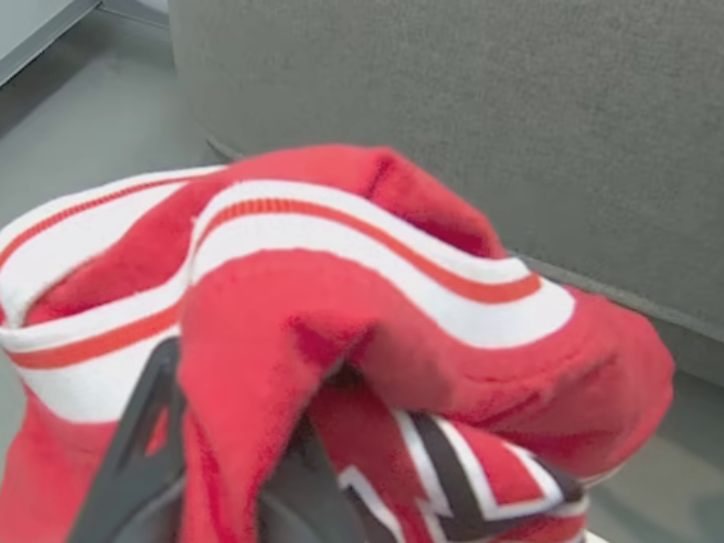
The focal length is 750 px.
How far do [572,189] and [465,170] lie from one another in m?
0.051

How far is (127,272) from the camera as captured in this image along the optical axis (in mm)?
122

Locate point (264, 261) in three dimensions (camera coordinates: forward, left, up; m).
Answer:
(0.090, 0.012, 0.001)

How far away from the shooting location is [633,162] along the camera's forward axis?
35.8cm

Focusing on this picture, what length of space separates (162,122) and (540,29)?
1.373 ft

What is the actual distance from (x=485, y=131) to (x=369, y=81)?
62 mm

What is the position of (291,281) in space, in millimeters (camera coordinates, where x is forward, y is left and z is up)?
(88, 8, -1)

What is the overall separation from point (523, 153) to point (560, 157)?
0.017 m

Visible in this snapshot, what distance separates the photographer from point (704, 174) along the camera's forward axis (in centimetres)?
34.9

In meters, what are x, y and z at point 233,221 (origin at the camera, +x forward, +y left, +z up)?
(0.098, 0.017, 0.007)

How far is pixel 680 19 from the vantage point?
31.3 centimetres

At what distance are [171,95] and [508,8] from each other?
1.423 ft

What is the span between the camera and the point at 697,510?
1.541 feet

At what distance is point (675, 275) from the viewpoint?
393mm

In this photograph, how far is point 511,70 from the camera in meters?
0.352

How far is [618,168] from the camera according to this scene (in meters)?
0.363

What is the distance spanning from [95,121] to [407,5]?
41.0 centimetres

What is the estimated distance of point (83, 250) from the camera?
4.84 inches
